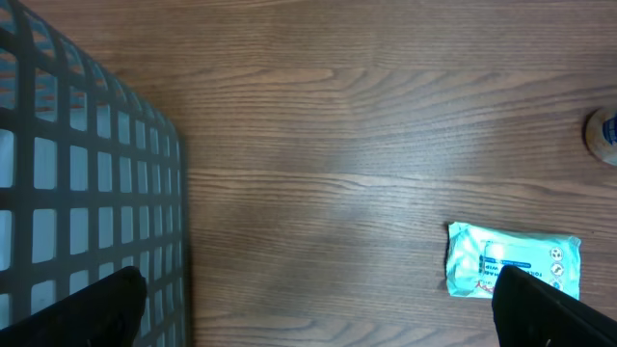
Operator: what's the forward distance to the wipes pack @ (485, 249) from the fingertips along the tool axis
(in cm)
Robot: 17.7 centimetres along the approach axis.
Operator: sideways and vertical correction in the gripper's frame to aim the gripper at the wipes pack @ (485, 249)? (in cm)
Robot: You'd move 17.7 centimetres to the right and 13.3 centimetres down.
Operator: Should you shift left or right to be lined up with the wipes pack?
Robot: Right, as far as I can tell.
